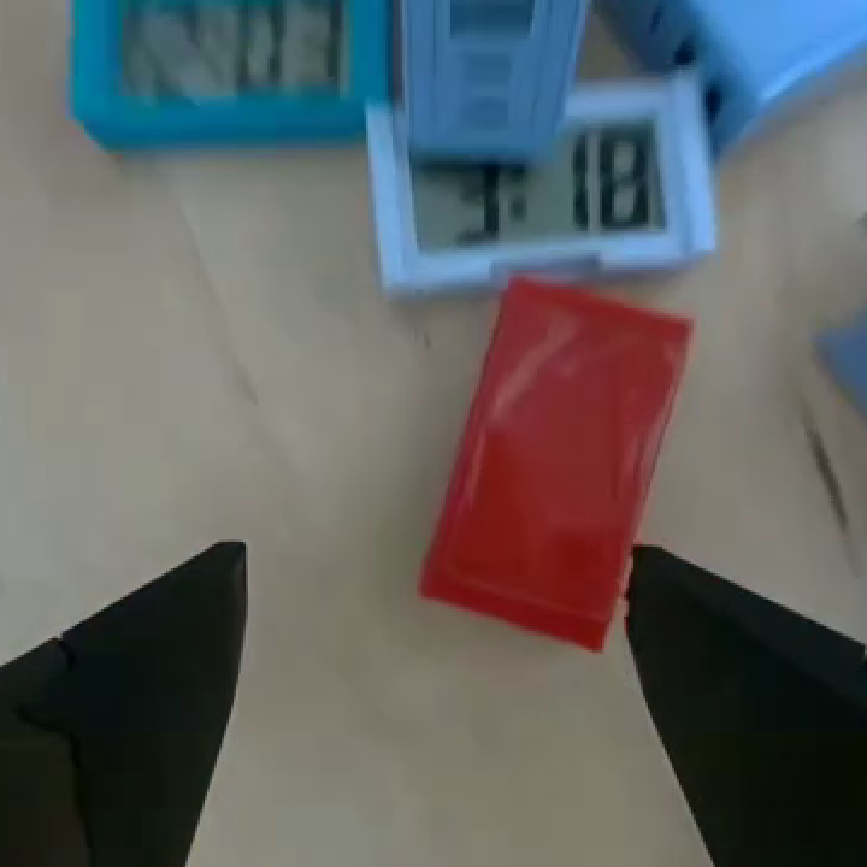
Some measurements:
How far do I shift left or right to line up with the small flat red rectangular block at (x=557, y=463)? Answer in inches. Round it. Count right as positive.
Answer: 1
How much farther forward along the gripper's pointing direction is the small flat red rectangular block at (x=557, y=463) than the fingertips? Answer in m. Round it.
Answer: 0.03
